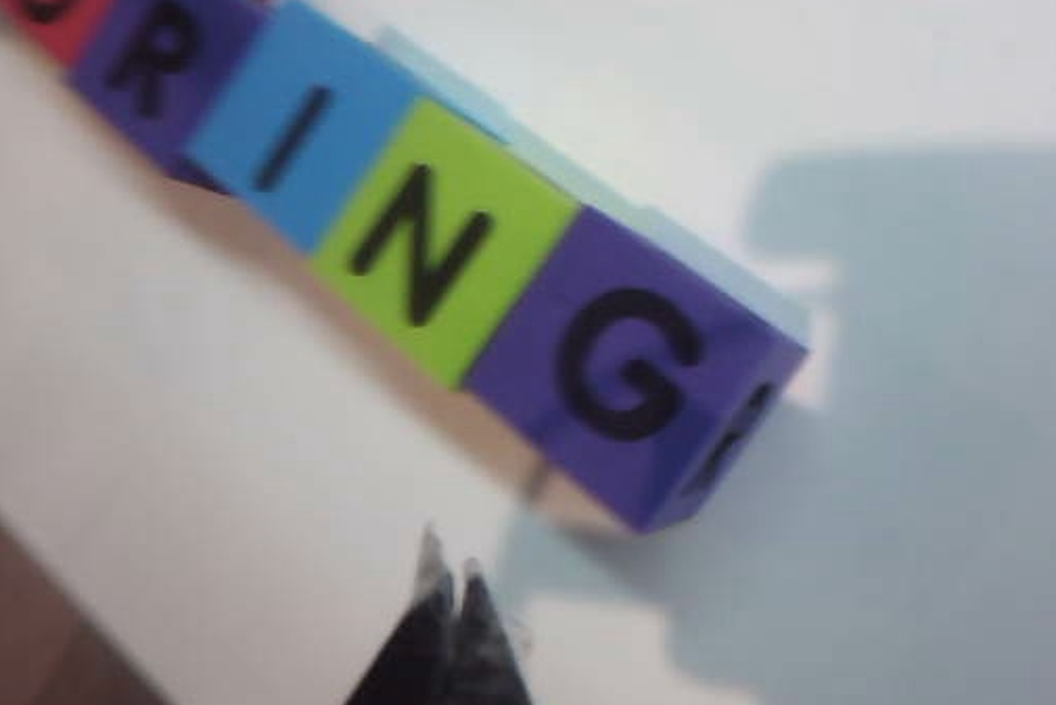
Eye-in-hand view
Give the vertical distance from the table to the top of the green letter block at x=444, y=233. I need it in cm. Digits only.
5
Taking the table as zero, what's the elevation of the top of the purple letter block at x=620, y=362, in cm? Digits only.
5
